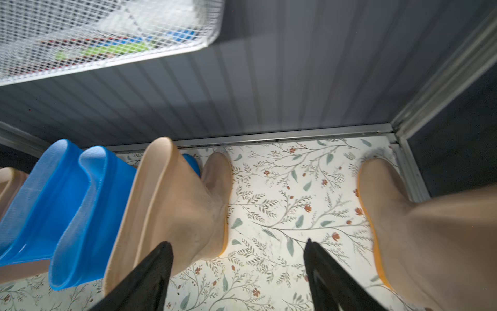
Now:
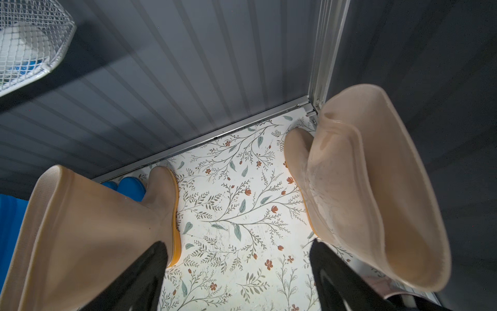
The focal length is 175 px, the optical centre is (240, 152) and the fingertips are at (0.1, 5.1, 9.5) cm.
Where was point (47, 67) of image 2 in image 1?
[206, 41]
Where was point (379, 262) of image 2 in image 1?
out of view
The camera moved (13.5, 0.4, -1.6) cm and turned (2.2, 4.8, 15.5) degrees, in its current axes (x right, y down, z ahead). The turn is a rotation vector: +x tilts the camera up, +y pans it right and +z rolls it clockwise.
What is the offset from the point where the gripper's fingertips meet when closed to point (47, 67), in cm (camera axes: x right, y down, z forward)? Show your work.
In image 1: (206, 41)
Lens distortion: small
With the camera's turn undone = (206, 41) rotated by (-2.2, -4.8, -15.5) degrees = (164, 62)
Shift in x = 164 - 47 = 117 px
Pixels from centre = 164 - 240 = -76 px
Depth = (focal length * move right - pixels from centre * move ahead) / shift = (175 * 13.5 - (-76) * (-1.6)) / 117 = (2362.5 - 121.6) / 117 = 2240.9 / 117 = 19.2 cm
Right of the camera ~ -21.3 cm
Down from the camera ~ -8.7 cm
Offset = (right, down, depth) - fingertips = (-21.3, -8.7, 19.2) - (0.1, 5.1, 9.5) = (-21.4, -13.8, 9.7) cm
Between the fingers? no
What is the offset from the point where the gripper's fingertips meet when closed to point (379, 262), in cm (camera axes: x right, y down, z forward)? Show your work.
In image 1: out of view, so can't triangulate
Depth by eye ~ 13.0 cm
Right of the camera ~ 10.4 cm
Down from the camera ~ 7.7 cm
Offset = (right, down, depth) - fingertips = (10.4, 7.7, 13.0) - (0.1, 5.1, 9.5) = (10.3, 2.6, 3.5) cm
Between the fingers? no
